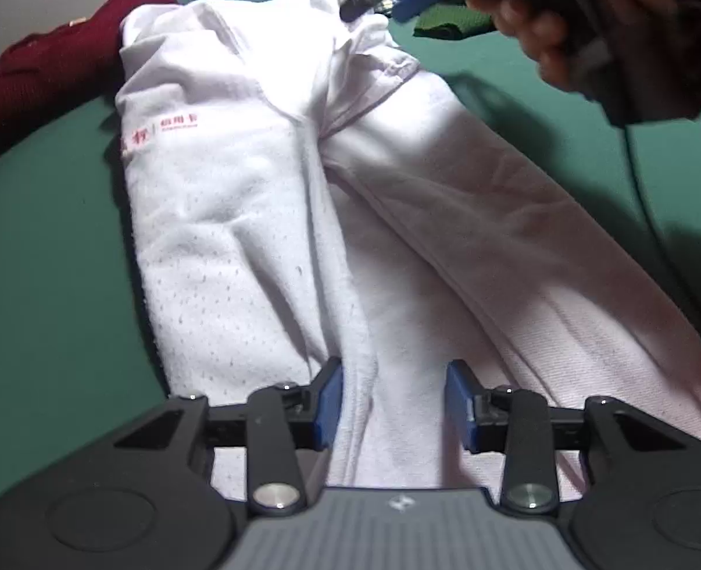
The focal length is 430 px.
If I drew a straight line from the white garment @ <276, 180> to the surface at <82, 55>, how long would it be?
That's roughly 11.3 inches.
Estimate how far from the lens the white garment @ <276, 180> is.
Around 9.0 inches.
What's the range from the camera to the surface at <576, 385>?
It's about 6.2 inches away.
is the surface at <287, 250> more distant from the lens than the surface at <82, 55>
nope
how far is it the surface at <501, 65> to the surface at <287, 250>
Just about 9.4 inches.
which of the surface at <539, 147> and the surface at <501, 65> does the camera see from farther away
The surface at <501, 65> is more distant.
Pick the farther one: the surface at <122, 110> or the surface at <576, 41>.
the surface at <122, 110>
